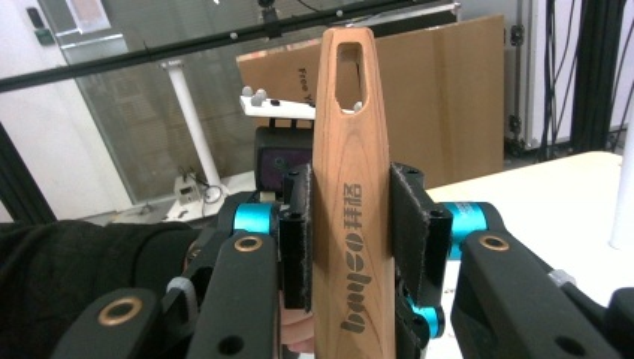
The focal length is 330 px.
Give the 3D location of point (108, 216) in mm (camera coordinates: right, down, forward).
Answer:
(-1671, 298, 2589)

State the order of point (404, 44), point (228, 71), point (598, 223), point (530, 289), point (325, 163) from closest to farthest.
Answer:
point (530, 289)
point (325, 163)
point (598, 223)
point (404, 44)
point (228, 71)

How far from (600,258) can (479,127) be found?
160.3 cm

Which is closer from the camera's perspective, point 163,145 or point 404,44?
point 404,44

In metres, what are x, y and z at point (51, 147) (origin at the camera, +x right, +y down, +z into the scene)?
(-1.953, -0.233, 2.374)

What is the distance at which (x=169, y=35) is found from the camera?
2.183 metres

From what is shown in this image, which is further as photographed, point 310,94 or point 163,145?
point 163,145

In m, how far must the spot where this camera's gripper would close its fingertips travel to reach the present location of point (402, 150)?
1.700

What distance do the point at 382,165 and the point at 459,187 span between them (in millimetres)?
523

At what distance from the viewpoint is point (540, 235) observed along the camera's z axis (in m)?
0.379

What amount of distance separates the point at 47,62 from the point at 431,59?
2.431 meters

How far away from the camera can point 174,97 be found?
226.4cm

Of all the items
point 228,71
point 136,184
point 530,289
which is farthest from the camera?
point 136,184

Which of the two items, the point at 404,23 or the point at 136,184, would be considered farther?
the point at 136,184

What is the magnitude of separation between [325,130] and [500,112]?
198.2 cm

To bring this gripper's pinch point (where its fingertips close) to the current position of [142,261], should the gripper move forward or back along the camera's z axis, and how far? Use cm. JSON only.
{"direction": "forward", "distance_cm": 15.8}

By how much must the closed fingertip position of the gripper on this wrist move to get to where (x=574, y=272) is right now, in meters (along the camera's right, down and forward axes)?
(0.247, 0.087, 0.208)

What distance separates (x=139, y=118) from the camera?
2.295m

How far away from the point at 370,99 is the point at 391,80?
162.9 cm

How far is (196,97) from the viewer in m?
2.295

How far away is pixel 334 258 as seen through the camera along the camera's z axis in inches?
3.31

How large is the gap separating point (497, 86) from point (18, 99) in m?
3.068

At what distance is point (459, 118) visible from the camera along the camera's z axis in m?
1.735

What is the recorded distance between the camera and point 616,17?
1016 millimetres

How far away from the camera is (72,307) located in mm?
267

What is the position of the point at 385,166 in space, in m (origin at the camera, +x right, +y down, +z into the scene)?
(0.018, -0.003, 0.088)

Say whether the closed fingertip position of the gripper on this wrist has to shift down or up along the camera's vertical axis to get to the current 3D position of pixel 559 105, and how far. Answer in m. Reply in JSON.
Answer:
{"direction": "up", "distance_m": 0.305}
